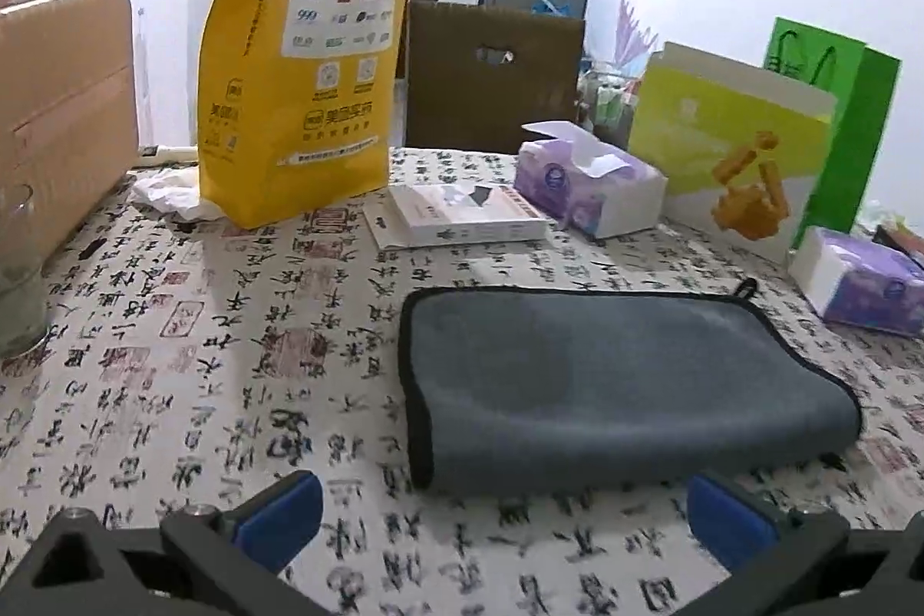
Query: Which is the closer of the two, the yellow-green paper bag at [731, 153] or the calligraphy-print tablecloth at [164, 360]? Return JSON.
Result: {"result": "calligraphy-print tablecloth"}
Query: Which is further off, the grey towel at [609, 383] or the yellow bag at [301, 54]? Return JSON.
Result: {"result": "yellow bag"}
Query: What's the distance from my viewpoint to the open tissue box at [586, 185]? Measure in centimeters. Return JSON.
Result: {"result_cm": 53.2}
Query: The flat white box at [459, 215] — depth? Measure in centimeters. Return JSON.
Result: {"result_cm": 50.4}
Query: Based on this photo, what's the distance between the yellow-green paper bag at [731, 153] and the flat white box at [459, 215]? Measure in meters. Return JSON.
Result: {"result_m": 0.297}
